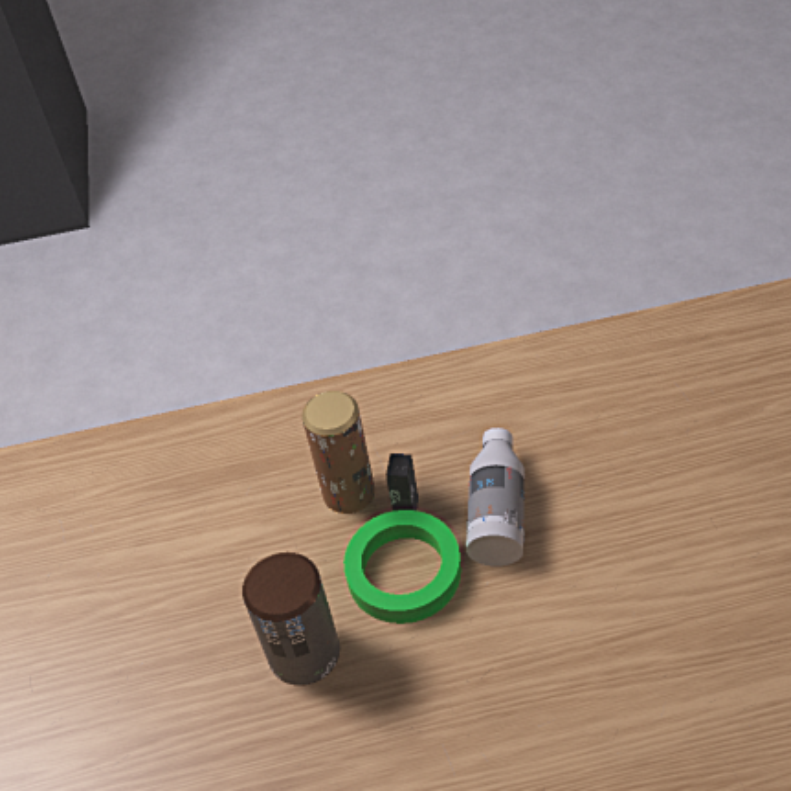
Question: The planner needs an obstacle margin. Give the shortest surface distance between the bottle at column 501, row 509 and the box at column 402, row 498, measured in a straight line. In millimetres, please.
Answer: 52 millimeters

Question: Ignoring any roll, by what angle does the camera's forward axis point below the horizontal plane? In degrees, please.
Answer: 49 degrees

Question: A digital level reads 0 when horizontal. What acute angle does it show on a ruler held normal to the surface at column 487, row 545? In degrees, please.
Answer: 1 degree

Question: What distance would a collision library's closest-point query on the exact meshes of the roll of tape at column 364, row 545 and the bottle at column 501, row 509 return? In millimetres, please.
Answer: 7 millimeters

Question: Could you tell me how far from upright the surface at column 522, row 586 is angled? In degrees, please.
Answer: 90 degrees

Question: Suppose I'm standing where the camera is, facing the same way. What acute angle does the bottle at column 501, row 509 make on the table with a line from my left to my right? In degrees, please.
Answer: 85 degrees

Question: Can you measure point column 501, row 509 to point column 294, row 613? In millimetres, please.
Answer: 231 millimeters

